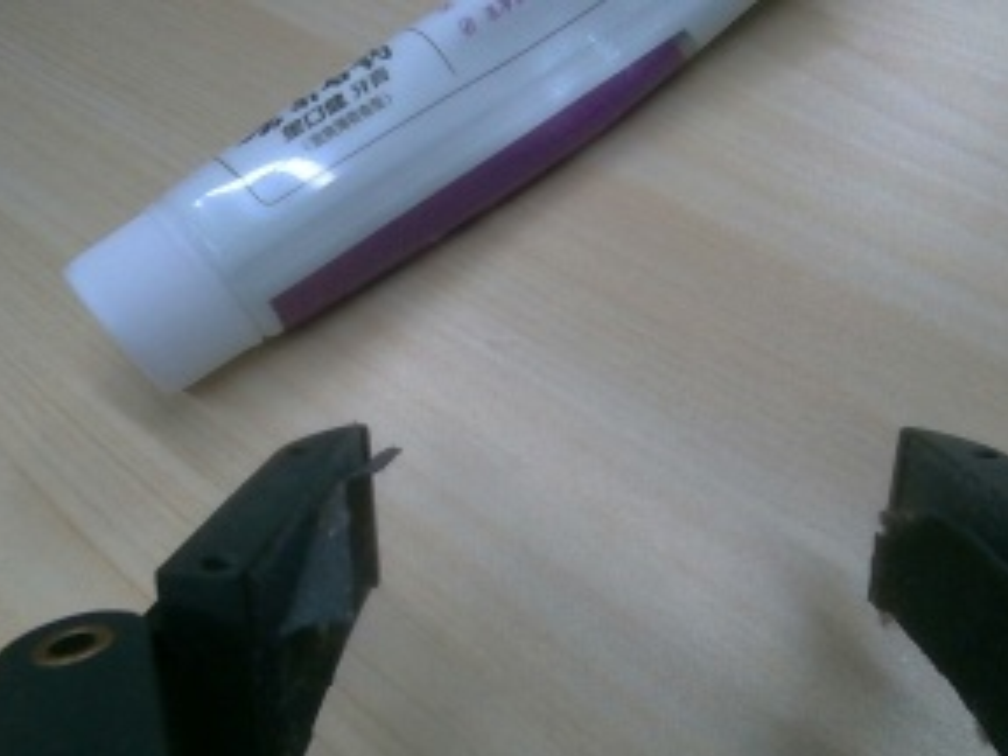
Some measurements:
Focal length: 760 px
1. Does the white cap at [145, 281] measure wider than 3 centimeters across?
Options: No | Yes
No
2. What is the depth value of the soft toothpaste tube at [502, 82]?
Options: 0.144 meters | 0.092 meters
0.144 meters
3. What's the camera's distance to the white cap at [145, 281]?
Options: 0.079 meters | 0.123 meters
0.123 meters
